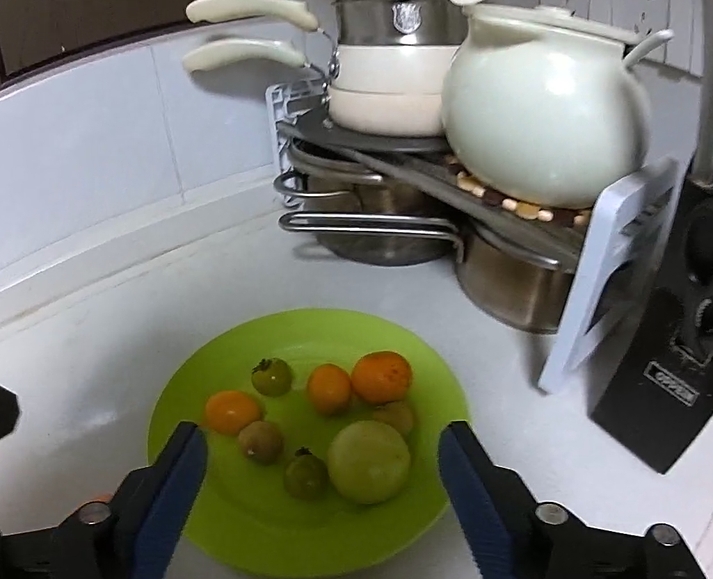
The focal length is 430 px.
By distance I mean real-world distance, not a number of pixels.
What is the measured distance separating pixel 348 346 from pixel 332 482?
0.413ft

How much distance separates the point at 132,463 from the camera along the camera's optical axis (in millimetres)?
258

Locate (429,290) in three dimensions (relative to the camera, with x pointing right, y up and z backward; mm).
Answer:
(71, 0, -412)

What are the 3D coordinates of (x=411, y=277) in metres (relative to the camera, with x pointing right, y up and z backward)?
(0.055, 0.012, -0.429)

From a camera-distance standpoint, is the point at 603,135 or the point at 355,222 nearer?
the point at 603,135

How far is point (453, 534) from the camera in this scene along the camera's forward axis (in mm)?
222

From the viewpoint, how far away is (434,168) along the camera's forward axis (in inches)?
12.94

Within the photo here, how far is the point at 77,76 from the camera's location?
33.3 centimetres

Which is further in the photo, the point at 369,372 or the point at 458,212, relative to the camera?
the point at 458,212

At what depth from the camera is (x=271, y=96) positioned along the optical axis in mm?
440

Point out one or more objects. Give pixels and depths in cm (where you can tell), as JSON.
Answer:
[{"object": "black knife block", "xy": [693, 334]}, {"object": "large green apple", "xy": [369, 461], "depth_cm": 22.0}, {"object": "lime green plate", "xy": [407, 536], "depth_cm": 20.6}]

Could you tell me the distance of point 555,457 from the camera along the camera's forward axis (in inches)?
10.21

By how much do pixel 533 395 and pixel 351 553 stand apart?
18.4 centimetres

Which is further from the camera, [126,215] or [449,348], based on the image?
[126,215]

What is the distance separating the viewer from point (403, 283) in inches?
16.53

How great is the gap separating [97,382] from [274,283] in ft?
0.649

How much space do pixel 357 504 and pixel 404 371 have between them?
0.092 m

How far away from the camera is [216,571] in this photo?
20.1 cm
